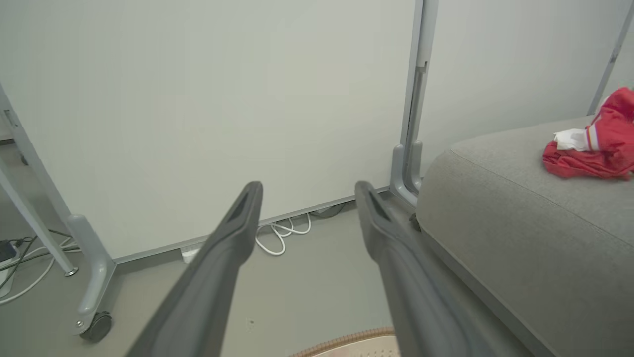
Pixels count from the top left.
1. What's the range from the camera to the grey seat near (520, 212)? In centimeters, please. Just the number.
41.0
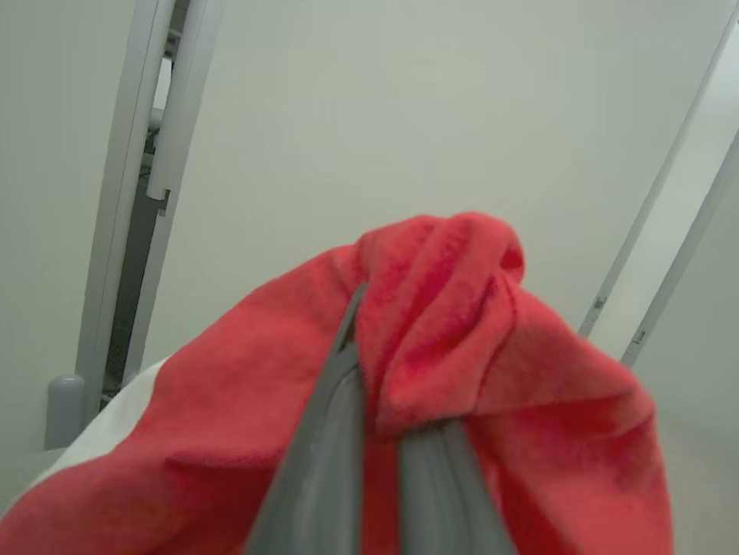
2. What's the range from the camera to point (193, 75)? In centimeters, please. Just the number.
42.1
